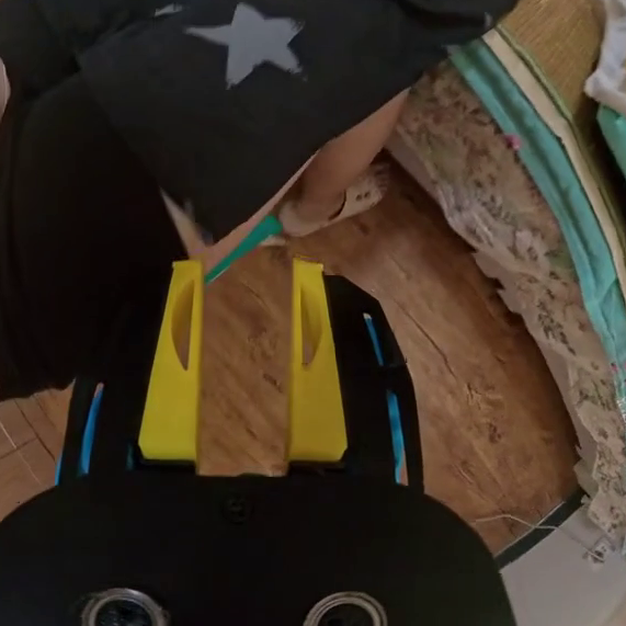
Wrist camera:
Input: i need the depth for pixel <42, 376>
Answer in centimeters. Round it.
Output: 17 cm.
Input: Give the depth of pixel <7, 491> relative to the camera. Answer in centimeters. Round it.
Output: 56 cm.
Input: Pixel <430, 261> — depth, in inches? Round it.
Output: 29 in.
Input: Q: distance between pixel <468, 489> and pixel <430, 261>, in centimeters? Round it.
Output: 74 cm.
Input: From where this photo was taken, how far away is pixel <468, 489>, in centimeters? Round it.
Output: 87 cm.
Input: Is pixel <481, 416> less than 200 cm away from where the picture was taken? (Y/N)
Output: Y.
